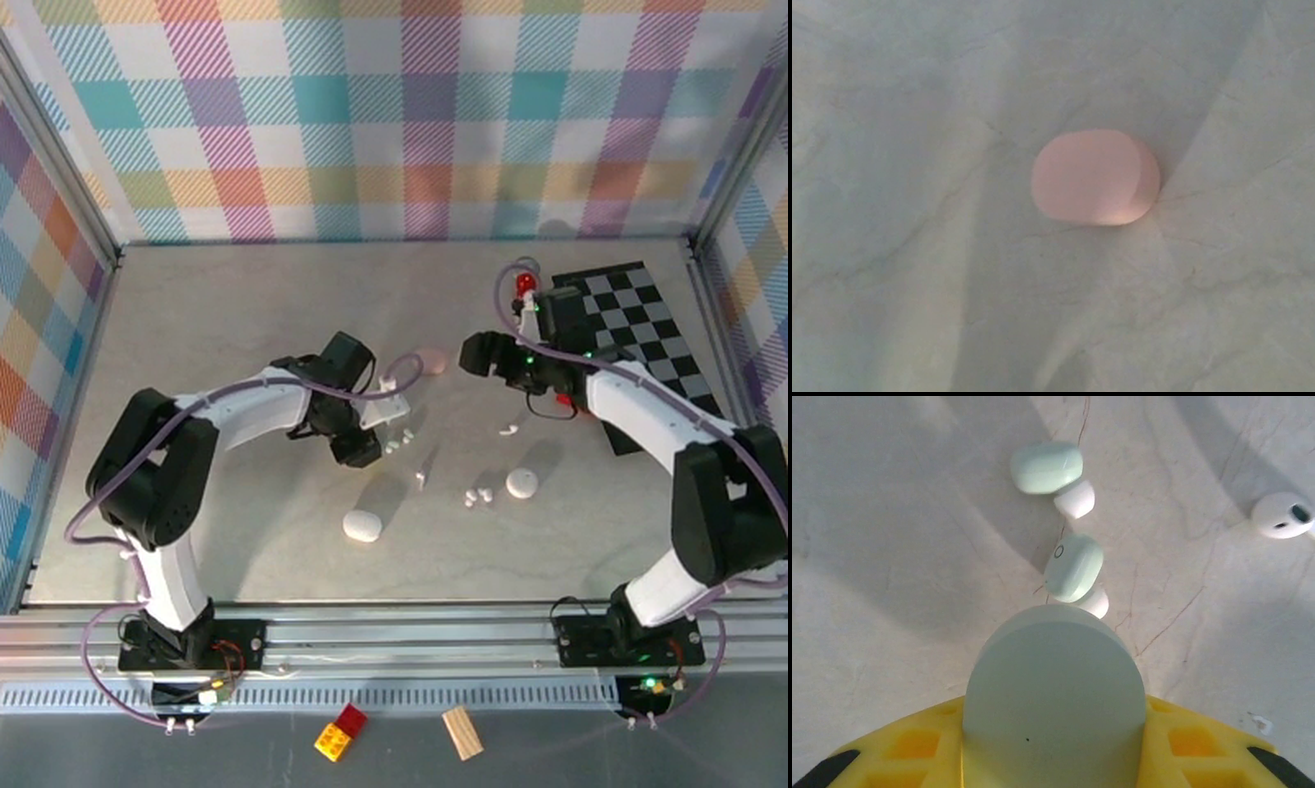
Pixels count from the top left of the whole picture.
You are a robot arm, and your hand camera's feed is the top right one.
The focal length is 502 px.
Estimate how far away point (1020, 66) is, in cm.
28.3
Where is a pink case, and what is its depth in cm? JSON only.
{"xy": [1095, 177], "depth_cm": 21.5}
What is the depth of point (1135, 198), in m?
0.206
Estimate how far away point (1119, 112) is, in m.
0.241
